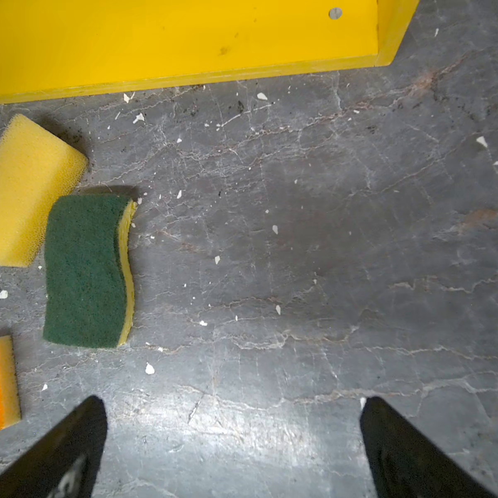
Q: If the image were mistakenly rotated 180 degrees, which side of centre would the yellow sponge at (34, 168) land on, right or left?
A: right
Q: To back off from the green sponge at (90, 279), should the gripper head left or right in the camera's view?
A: right
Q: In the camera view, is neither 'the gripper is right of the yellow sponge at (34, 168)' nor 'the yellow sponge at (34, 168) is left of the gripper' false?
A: yes
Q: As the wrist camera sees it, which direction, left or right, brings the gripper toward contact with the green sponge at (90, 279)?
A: left
